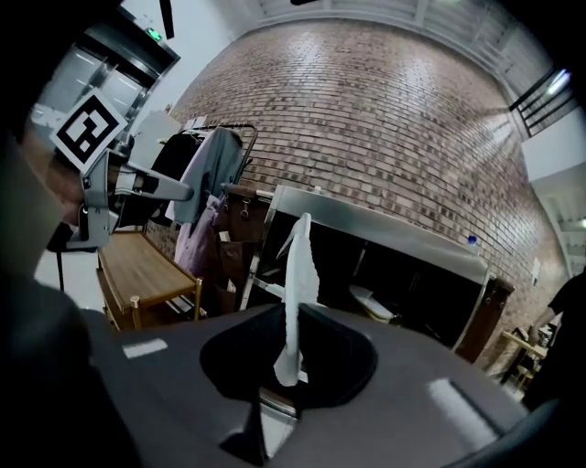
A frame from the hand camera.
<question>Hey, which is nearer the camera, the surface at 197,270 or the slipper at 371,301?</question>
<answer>The slipper at 371,301</answer>
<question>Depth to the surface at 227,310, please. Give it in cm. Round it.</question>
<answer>46 cm</answer>
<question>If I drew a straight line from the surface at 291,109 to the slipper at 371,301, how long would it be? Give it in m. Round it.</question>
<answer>1.40 m</answer>
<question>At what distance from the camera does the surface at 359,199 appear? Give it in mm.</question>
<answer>786 mm</answer>
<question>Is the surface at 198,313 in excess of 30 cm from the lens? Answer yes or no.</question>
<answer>Yes</answer>
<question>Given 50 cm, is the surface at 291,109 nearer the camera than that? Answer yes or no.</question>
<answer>No</answer>
